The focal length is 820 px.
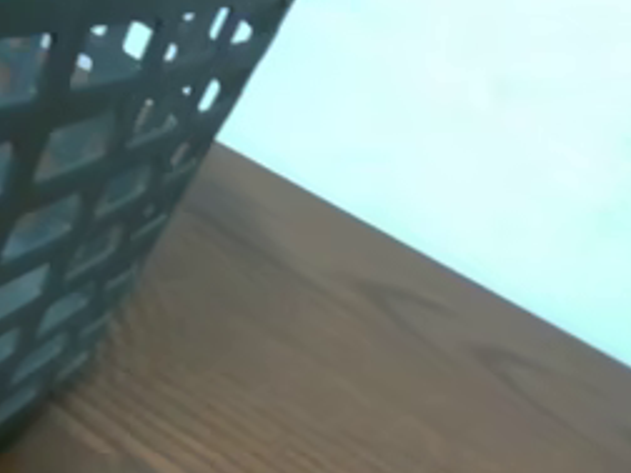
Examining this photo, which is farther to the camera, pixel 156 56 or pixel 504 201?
pixel 504 201

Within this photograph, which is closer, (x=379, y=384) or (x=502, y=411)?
(x=379, y=384)

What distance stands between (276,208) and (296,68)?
10.8 centimetres

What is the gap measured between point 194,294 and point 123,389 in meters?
0.10

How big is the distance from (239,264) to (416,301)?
13.3cm

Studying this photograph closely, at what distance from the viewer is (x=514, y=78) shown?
577mm

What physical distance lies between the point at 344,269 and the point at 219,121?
297 mm

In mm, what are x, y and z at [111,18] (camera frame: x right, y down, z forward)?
(-40, -42, 156)

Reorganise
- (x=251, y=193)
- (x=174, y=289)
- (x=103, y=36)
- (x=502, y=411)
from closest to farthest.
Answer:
(x=103, y=36), (x=174, y=289), (x=502, y=411), (x=251, y=193)

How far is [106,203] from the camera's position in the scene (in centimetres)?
21.5

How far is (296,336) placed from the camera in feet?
1.50

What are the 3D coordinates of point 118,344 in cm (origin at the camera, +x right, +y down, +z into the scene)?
(-9.5, 5.2, 38.3)

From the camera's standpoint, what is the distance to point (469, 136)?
0.60 metres

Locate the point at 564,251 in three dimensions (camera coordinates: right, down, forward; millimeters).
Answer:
(177, 11, 611)

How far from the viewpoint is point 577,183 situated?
593mm

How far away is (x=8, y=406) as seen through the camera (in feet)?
0.82

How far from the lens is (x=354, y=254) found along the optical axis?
57.8cm

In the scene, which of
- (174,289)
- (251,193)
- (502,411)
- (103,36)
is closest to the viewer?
(103,36)

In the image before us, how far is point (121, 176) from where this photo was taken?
0.21 metres

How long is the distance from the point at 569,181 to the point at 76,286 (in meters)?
0.44

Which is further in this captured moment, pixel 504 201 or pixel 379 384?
pixel 504 201

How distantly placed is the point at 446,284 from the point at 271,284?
163 mm

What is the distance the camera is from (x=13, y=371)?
23.1cm
